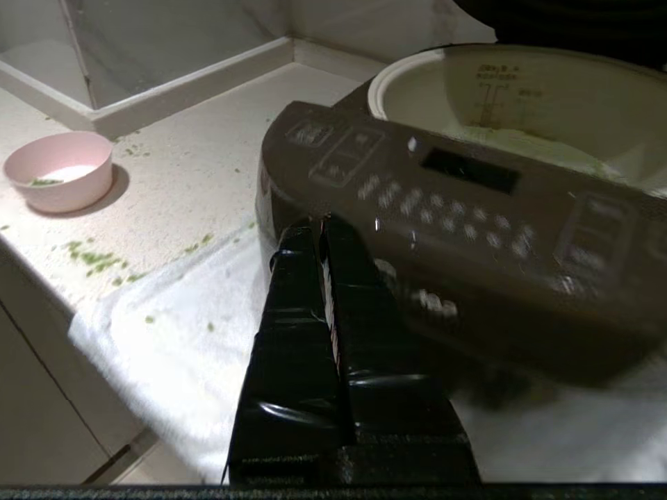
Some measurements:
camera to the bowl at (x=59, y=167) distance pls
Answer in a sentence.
From where the picture was taken, the bowl at (x=59, y=167) is about 56.2 cm away.

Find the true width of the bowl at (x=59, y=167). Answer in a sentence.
Side to side, the width of the bowl at (x=59, y=167) is about 12.2 cm.

